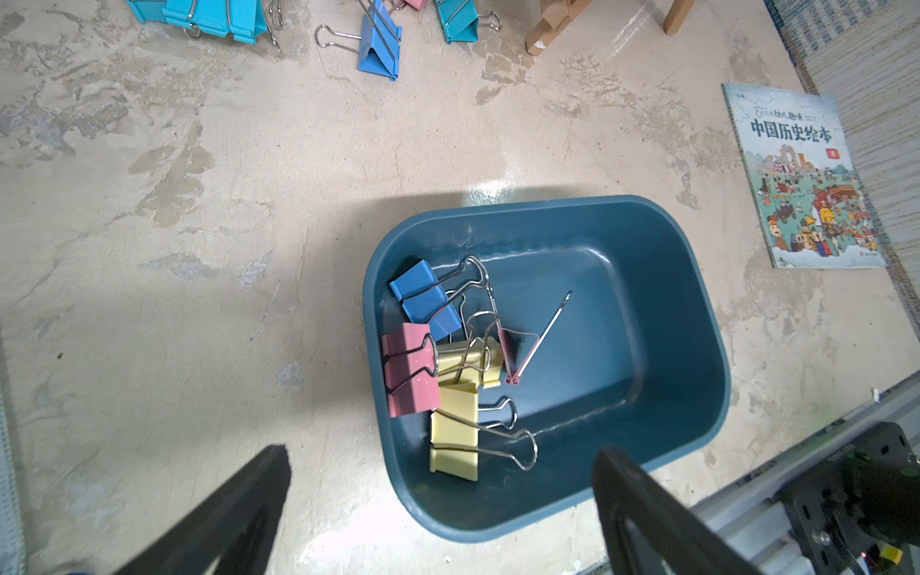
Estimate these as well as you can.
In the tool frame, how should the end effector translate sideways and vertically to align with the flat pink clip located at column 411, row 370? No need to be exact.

left 2 centimeters and down 4 centimeters

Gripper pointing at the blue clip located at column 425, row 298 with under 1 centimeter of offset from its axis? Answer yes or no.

no

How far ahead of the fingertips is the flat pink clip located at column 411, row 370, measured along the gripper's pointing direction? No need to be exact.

~8 centimeters

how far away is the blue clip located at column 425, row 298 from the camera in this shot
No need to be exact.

~22 centimeters

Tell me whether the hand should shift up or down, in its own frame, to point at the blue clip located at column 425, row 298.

down

